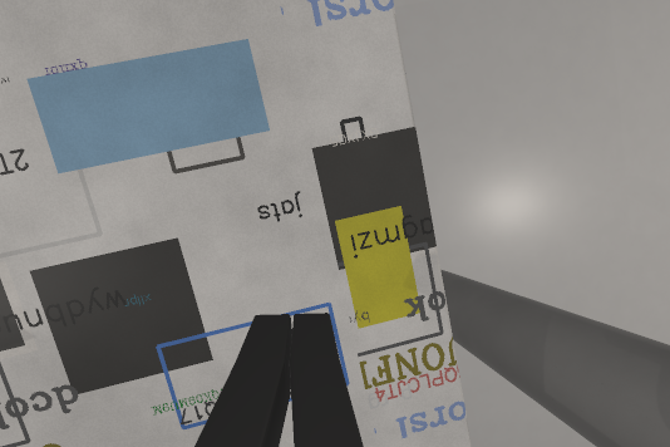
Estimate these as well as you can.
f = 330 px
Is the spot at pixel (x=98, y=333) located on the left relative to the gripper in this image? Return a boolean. True
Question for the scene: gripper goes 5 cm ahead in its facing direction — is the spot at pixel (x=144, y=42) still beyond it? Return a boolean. True
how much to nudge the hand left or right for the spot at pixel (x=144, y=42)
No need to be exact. 6 cm left
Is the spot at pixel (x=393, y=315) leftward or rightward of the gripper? Right
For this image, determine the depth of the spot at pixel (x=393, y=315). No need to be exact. Around 16 cm
